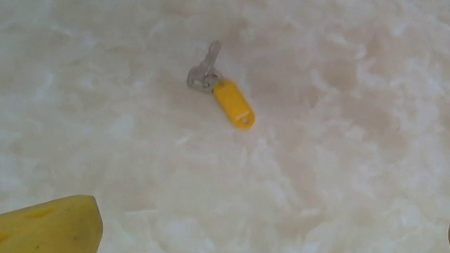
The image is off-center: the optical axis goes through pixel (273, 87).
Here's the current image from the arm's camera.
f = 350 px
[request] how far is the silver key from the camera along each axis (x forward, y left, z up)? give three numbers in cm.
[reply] (31.1, 6.1, 1.0)
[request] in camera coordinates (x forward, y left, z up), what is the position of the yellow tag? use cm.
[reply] (30.5, 3.9, -0.6)
